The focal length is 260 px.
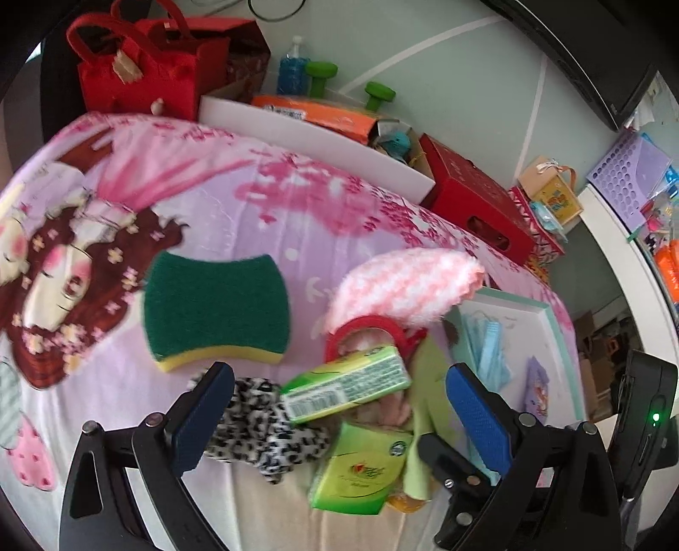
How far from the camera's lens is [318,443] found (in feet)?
0.395

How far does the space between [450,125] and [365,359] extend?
27.44 inches

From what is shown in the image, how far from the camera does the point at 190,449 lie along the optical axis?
6.3 centimetres

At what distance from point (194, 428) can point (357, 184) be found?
348mm

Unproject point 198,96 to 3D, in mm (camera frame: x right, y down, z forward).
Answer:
(-212, -298, 269)

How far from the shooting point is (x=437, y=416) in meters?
0.194

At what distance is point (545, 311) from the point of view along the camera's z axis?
0.370 metres

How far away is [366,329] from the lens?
0.171m

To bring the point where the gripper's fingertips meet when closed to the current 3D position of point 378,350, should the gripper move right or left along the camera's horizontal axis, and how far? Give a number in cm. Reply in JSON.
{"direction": "right", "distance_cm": 1.9}

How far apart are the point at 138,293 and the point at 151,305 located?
0.046 metres

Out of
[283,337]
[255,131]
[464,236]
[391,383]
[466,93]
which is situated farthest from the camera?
[466,93]

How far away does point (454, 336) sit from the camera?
9.71 inches

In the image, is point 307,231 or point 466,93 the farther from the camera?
point 466,93

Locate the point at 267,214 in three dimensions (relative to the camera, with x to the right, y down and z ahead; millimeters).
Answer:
(-71, -77, 245)

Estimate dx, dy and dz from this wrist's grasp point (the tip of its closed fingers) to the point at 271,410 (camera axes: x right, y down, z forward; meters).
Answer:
(-0.037, 0.031, 0.001)

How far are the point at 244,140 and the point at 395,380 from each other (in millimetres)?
354

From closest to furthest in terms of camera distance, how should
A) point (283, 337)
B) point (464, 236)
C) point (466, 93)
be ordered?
point (283, 337), point (464, 236), point (466, 93)

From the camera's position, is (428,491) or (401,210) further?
(401,210)

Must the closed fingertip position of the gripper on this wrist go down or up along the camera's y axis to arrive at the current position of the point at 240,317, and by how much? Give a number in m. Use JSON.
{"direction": "up", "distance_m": 0.019}

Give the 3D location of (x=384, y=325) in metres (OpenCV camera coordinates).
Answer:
(0.030, 0.022, 0.167)

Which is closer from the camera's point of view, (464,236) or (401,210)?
(401,210)

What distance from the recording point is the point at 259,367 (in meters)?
0.169

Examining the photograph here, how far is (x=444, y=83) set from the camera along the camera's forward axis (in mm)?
450

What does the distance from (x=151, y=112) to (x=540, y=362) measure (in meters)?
0.756

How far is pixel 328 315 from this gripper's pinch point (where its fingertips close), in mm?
73

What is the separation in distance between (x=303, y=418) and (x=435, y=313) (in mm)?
111

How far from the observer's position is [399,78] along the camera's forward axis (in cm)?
46.3
